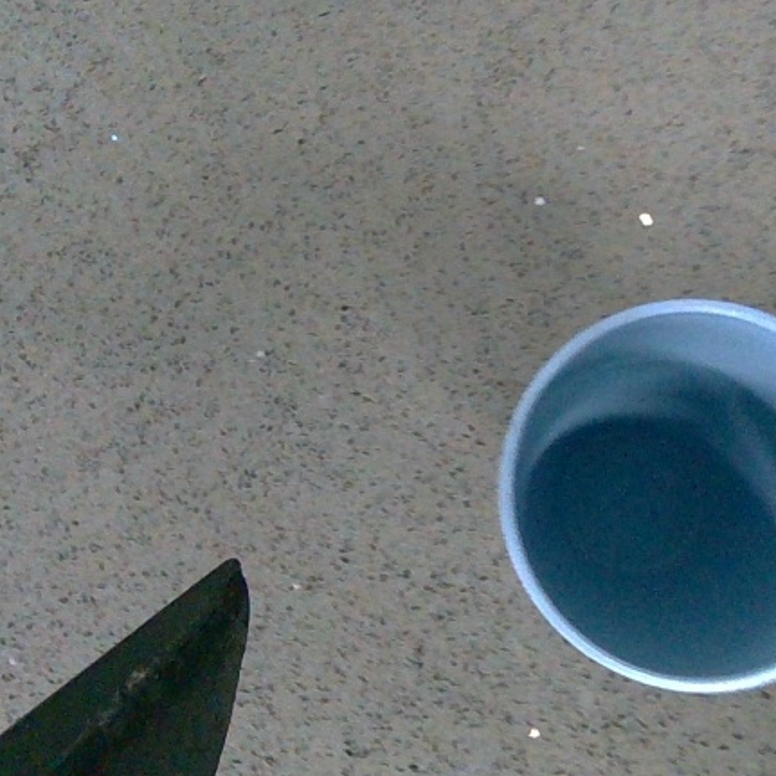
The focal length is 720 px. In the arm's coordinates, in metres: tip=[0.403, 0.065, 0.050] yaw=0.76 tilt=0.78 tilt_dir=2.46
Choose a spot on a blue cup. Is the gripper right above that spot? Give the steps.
Blue cup: at (699, 478)
Going straight down, the gripper lands at: (535, 596)
Offset right in the picture ≈ 0.053 m
Offset up in the picture ≈ 0.042 m
Picture right, in the arm's axes = (cos(yaw), sin(yaw)) = (cos(0.76), sin(0.76)) = (0.725, 0.689)
Picture up, in the arm's axes = (-sin(yaw), cos(yaw)) = (-0.689, 0.725)
Move = offset right * picture right + offset up * picture up = 0.053 * (0.725, 0.689) + 0.042 * (-0.689, 0.725) = (0.009, 0.067) m
Goal = tip + move = (0.403, 0.065) + (0.009, 0.067) = (0.412, 0.132) m
Length of the move = sqrt(0.009^2 + 0.067^2) = 0.068 m
Lined up (within 0.02 m)? 0.068 >= 0.02, so no
